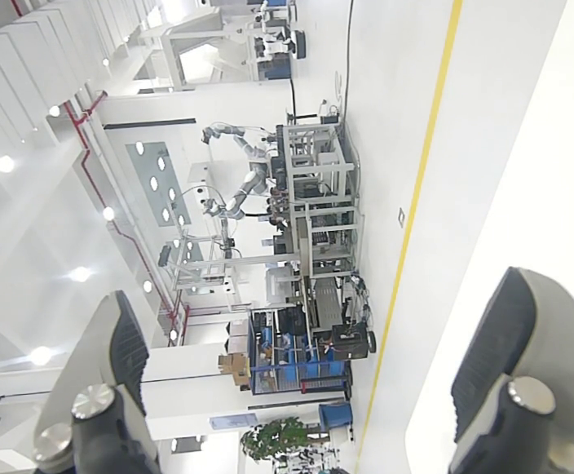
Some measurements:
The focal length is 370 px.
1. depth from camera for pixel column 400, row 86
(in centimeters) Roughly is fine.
264 centimeters
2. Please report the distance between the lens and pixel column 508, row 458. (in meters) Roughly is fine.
0.06 meters
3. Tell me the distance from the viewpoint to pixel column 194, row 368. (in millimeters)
6119 millimeters
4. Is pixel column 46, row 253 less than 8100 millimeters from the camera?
yes
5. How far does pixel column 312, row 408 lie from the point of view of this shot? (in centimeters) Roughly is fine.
579 centimeters
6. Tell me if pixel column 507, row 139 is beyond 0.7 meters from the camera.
yes
